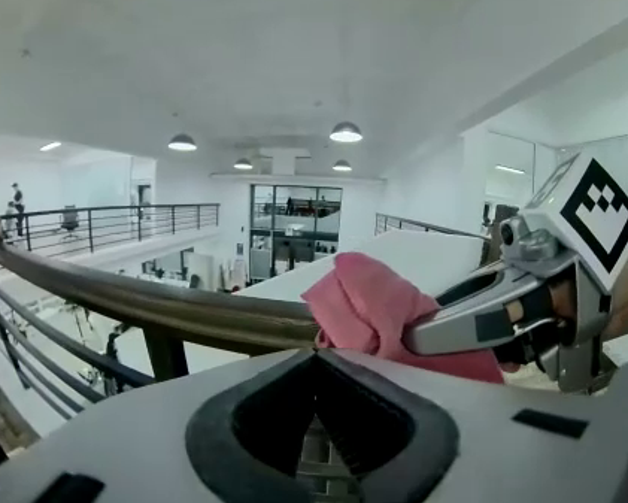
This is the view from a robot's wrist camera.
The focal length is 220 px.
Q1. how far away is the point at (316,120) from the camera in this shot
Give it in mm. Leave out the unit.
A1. 5212

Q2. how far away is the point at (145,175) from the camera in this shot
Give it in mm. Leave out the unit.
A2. 5093

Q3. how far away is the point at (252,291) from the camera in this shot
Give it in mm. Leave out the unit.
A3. 2090

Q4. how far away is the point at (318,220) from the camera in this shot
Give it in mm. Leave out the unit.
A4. 8205

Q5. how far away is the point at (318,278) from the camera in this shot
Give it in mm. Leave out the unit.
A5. 1978

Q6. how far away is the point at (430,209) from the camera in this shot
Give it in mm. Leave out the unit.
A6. 3623

